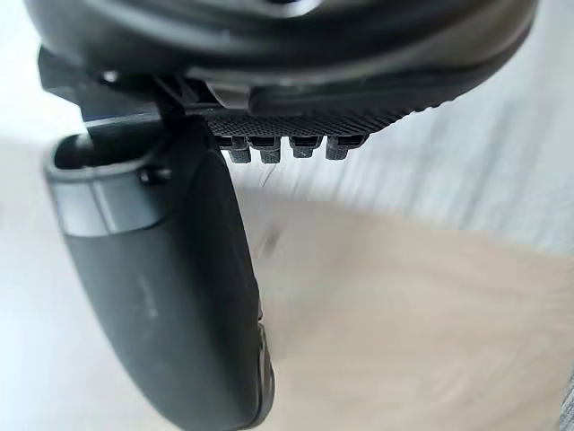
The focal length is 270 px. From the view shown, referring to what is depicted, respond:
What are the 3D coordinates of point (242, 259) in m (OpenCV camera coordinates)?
(-0.013, 0.011, 0.070)

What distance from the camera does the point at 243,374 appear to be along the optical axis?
70 millimetres

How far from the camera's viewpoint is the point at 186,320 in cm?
5.5

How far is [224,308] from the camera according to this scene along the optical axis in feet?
0.198

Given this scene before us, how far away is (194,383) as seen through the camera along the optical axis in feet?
0.207

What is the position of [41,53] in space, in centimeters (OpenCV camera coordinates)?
(-4.6, -3.0, 4.9)

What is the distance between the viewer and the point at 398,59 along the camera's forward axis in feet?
0.151

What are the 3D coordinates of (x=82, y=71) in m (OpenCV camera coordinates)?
(-0.037, -0.026, 0.047)

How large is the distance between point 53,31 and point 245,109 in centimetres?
3.5

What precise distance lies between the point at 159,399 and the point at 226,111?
0.072 m

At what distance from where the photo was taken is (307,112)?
61 millimetres

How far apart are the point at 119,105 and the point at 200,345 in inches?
1.99

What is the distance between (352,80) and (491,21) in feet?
0.085

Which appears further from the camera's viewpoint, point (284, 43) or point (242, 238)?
point (242, 238)

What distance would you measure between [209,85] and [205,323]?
1.89 inches

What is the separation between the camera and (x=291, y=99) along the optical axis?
0.054 meters

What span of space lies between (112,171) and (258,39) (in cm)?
3.0

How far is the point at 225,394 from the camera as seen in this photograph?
67 millimetres

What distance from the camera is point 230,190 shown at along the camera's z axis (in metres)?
0.065

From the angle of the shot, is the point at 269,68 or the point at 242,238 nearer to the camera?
the point at 269,68

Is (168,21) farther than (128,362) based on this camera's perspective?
No
